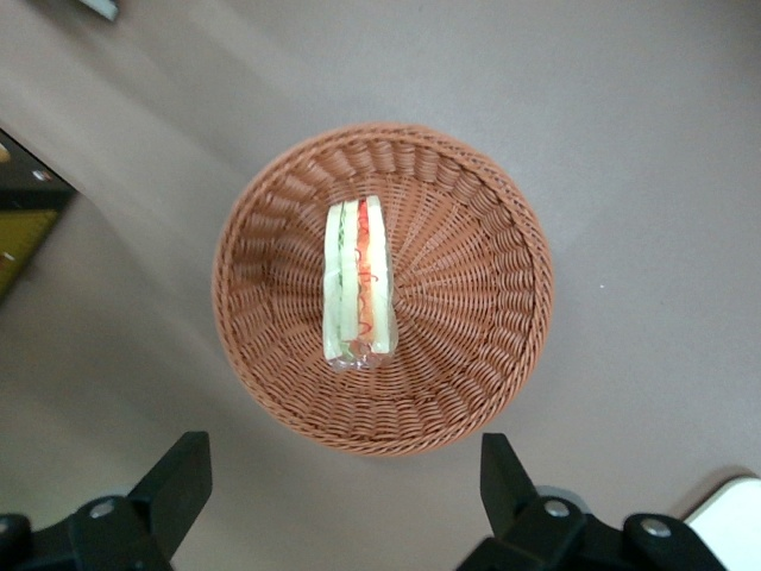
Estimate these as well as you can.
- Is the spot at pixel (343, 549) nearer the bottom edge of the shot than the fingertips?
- Yes
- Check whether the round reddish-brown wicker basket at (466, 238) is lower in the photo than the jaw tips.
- No
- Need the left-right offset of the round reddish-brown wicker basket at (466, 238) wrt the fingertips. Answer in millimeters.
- Right 90 mm
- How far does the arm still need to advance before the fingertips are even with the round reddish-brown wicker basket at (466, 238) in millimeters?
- 273 mm
